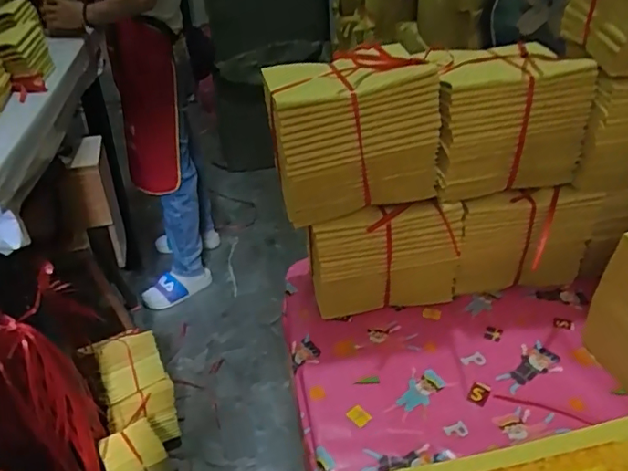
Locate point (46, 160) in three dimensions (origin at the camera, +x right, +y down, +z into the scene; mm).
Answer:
(-603, -170, 1225)

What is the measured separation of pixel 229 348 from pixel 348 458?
112.4 cm

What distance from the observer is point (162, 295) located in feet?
5.799

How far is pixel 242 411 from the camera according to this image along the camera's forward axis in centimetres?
146.0

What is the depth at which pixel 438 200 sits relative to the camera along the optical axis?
0.582 metres

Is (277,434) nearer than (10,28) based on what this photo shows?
No

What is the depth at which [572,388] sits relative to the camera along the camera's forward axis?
1.814 ft

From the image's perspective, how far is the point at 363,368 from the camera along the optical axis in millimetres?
582

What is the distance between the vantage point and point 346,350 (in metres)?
0.605

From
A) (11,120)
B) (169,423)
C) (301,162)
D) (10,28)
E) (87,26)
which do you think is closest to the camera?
(301,162)

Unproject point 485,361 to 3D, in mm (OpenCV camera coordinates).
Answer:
(183, 134, 581)

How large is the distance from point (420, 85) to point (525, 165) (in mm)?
160

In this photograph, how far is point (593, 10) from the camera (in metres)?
0.552

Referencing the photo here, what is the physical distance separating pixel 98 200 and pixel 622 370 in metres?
1.208

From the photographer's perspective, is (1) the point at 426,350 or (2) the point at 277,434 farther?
(2) the point at 277,434

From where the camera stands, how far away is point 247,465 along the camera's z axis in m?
1.327

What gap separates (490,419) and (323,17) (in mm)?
2148

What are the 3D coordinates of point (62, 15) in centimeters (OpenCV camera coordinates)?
(-69.0, -60.2, 149.2)

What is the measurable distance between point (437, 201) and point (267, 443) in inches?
39.06

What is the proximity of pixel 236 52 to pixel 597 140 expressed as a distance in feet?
5.400

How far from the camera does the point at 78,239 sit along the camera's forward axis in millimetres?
1235

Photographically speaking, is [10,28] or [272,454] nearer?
[10,28]

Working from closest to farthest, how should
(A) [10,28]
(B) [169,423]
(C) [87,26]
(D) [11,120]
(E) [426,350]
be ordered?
(E) [426,350] → (D) [11,120] → (A) [10,28] → (B) [169,423] → (C) [87,26]
